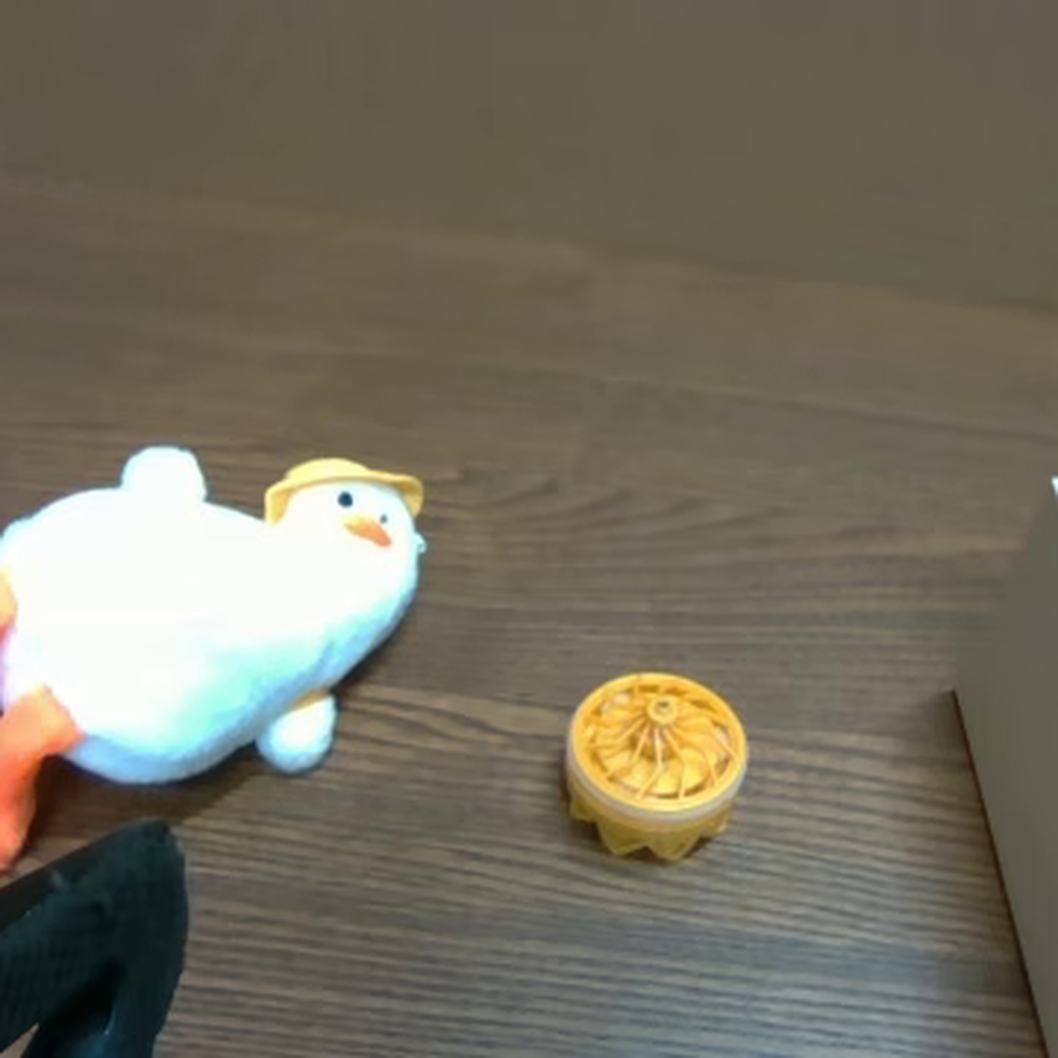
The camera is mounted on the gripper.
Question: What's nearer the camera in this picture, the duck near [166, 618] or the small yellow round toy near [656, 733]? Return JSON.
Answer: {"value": "duck"}

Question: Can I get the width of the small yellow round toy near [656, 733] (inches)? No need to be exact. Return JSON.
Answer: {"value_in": 2}

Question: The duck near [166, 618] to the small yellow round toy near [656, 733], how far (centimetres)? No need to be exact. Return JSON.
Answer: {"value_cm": 13}

